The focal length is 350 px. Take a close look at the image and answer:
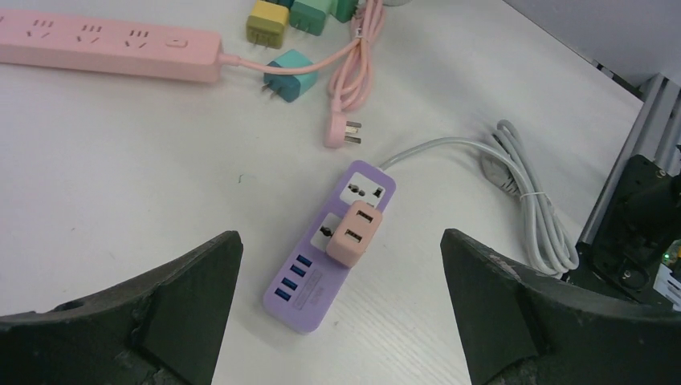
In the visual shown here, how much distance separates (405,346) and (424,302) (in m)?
0.04

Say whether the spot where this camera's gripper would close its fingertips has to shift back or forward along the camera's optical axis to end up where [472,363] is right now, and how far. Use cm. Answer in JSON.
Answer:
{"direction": "back", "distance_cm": 3.4}

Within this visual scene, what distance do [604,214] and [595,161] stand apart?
7.7cm

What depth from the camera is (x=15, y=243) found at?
0.884ft

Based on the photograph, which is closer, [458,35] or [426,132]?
[426,132]

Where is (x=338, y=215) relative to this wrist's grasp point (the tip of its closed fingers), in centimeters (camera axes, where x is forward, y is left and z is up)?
(15.5, 0.5, 0.0)

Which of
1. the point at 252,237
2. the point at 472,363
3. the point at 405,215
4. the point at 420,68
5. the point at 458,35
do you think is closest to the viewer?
the point at 472,363

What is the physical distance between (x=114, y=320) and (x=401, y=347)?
0.27m

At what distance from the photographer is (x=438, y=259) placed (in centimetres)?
34.0

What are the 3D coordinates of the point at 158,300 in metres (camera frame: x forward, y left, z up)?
(0.082, 0.045, -0.026)

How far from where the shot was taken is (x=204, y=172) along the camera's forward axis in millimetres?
326

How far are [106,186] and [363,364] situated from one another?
269 mm

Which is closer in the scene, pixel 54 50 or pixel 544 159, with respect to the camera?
pixel 54 50

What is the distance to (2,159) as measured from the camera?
0.29 m

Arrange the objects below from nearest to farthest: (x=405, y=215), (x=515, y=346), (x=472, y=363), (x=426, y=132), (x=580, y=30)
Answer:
1. (x=515, y=346)
2. (x=472, y=363)
3. (x=405, y=215)
4. (x=426, y=132)
5. (x=580, y=30)

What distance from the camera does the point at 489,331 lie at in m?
0.10

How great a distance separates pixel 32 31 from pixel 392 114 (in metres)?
0.35

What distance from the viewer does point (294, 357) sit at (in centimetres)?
27.8

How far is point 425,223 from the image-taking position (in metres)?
0.35

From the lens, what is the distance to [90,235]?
283mm

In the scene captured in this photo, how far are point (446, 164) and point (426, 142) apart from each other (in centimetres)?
3.4

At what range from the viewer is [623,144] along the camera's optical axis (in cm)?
47.0

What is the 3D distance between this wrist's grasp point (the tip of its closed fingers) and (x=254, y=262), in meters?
0.18

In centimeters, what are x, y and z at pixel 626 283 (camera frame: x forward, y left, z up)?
(36.1, -29.5, -9.5)

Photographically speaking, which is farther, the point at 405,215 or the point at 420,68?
the point at 420,68

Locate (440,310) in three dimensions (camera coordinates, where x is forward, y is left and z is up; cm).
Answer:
(31.9, -8.7, -10.8)

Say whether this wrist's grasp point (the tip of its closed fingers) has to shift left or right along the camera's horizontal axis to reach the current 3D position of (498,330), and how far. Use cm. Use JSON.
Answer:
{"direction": "right", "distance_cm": 4.4}
